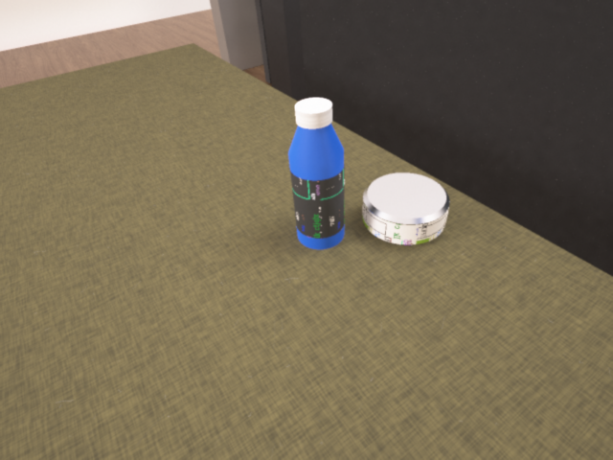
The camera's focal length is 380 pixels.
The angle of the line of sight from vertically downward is 49°.
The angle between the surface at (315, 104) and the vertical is 90°.
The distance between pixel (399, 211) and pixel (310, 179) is 9.6 cm.
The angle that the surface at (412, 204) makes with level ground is 0°.
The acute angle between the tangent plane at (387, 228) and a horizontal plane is 90°.
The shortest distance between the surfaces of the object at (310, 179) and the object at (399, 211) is 2.2 cm.
